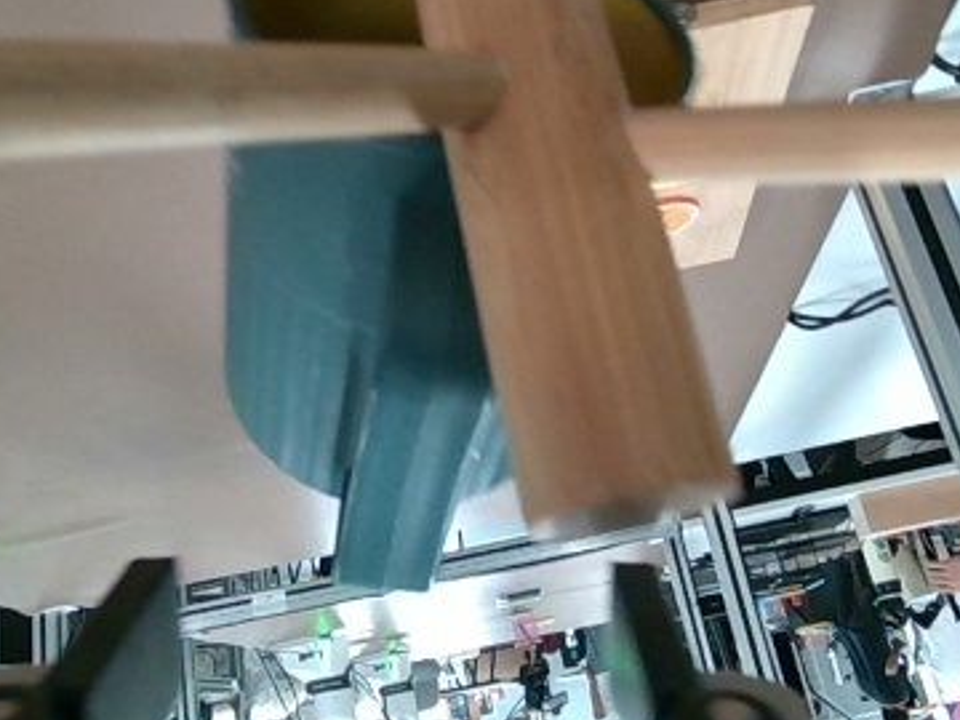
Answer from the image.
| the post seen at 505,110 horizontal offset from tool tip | Right by 1.6 cm. |
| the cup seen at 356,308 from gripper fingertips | 5.6 cm. |
